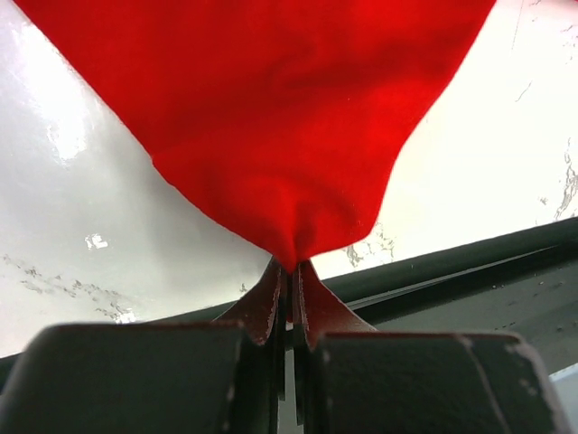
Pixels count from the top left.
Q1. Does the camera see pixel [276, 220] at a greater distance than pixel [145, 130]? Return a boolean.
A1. True

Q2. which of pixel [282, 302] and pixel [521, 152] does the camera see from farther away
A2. Pixel [521, 152]

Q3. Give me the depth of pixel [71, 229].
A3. Around 117 mm

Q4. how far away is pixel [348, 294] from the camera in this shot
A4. Around 178 mm

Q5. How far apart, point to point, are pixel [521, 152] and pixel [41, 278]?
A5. Around 218 mm

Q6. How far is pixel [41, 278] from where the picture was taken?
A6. Around 120 mm

